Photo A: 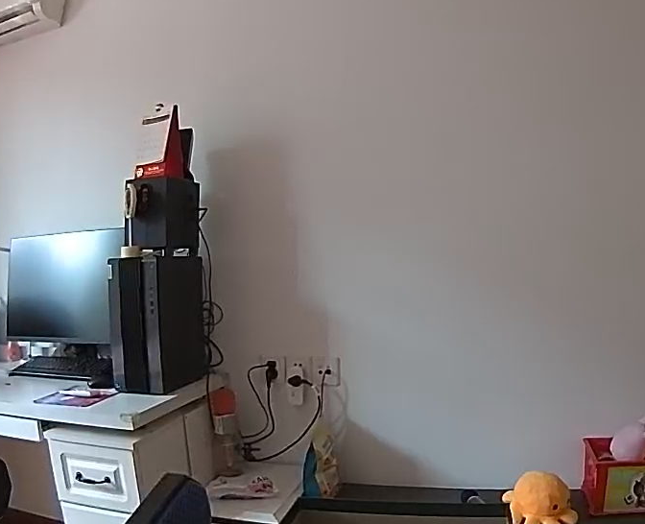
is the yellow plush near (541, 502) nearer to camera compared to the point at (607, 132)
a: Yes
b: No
a
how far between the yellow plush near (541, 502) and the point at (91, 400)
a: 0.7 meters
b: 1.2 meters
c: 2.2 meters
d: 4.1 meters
b
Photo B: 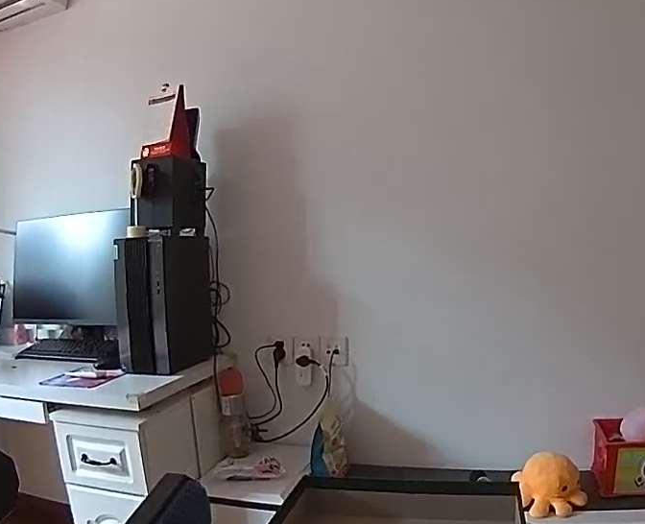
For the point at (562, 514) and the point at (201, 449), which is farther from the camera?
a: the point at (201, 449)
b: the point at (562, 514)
a
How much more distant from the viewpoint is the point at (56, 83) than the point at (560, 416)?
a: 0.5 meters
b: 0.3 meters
a
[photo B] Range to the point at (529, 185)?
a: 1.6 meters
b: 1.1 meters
a
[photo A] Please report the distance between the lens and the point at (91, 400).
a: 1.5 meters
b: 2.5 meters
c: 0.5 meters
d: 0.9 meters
a
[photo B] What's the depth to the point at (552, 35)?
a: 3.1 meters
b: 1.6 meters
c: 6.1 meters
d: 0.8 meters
b
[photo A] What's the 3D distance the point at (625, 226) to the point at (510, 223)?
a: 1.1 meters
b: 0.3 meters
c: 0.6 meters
b
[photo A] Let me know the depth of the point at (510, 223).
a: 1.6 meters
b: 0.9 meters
a
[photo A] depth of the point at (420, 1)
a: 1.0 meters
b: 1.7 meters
b
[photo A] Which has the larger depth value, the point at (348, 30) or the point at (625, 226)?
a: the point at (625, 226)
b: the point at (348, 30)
b
